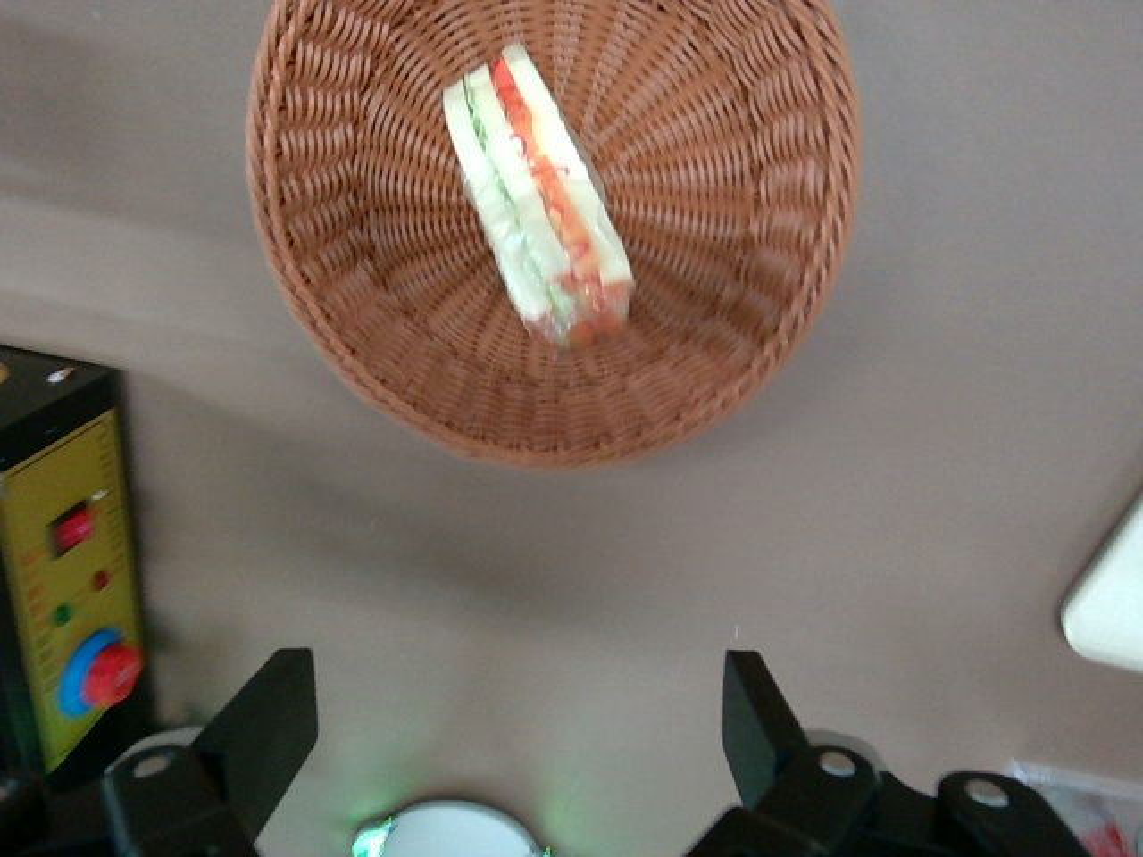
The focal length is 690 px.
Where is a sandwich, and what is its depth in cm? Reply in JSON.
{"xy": [534, 197], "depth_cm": 29.8}
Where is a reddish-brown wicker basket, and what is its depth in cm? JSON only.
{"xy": [733, 268], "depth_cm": 38.8}
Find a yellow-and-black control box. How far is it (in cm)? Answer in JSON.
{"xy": [74, 554], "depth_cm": 43.2}
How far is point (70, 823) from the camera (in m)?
0.098
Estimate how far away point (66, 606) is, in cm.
43.5
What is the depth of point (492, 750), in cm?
58.5
